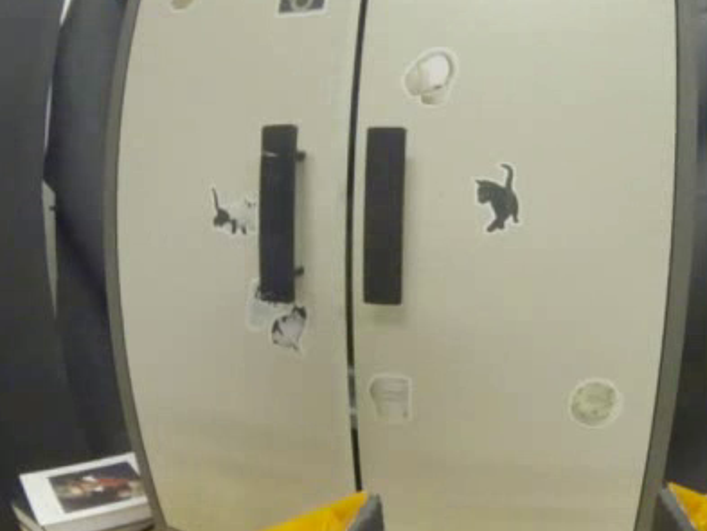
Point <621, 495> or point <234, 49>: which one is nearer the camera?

point <621, 495>

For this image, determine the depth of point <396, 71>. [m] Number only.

0.316

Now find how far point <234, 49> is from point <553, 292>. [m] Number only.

0.265

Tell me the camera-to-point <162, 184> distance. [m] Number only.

0.379

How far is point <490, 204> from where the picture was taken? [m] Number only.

0.309

